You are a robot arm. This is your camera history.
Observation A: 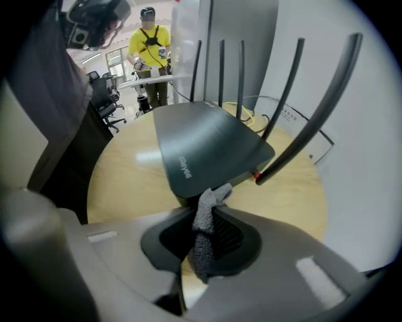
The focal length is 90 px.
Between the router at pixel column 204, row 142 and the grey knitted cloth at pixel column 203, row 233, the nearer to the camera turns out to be the grey knitted cloth.
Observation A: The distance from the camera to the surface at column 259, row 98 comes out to 38.9 centimetres.
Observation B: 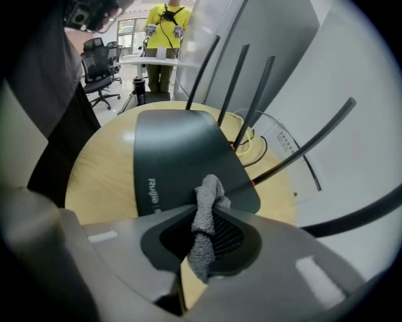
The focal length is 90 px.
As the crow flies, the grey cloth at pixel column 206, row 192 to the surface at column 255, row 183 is 10.3 centimetres.
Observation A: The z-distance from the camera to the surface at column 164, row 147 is 12.5 centimetres.
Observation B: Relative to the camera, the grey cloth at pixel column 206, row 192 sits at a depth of 10.7 centimetres.
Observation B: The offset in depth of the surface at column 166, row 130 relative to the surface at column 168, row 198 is 5.3 centimetres.
